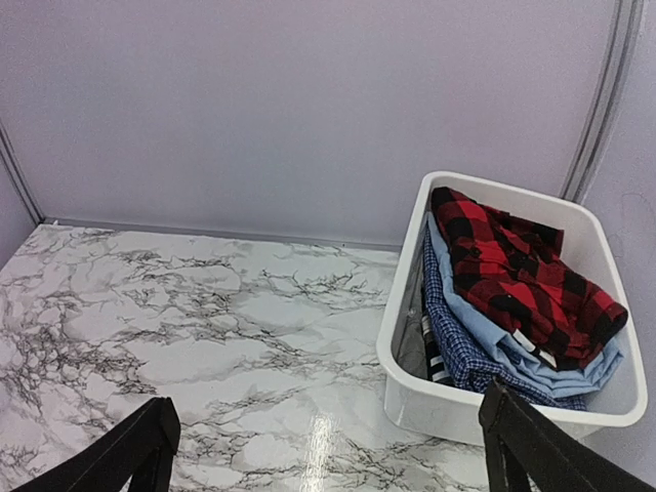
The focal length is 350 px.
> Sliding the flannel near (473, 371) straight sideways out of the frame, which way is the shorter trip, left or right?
Right
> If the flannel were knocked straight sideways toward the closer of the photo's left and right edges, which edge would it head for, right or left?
Right
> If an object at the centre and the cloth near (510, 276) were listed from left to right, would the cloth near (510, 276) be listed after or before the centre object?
After
